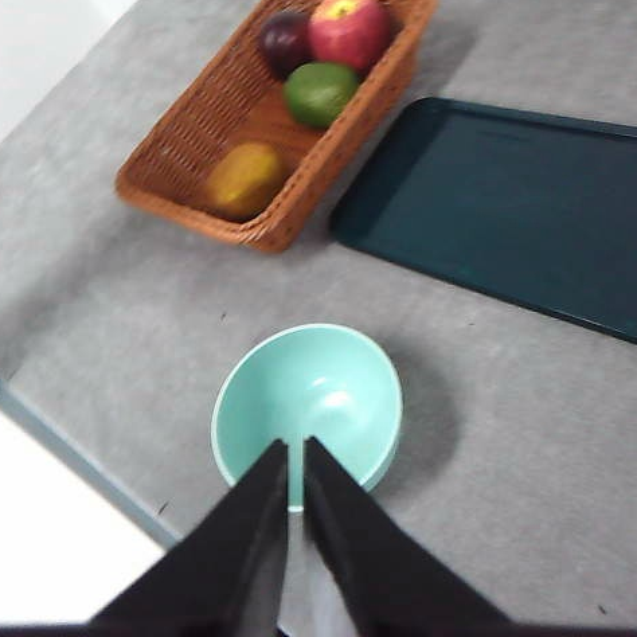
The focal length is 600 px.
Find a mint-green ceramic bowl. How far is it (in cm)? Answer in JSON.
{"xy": [319, 380], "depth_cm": 40.9}
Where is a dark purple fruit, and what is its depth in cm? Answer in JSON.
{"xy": [284, 38], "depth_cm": 55.0}
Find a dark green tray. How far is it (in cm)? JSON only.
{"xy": [575, 221], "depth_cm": 41.8}
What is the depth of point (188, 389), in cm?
47.1
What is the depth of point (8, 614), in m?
0.427
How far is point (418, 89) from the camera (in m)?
0.549
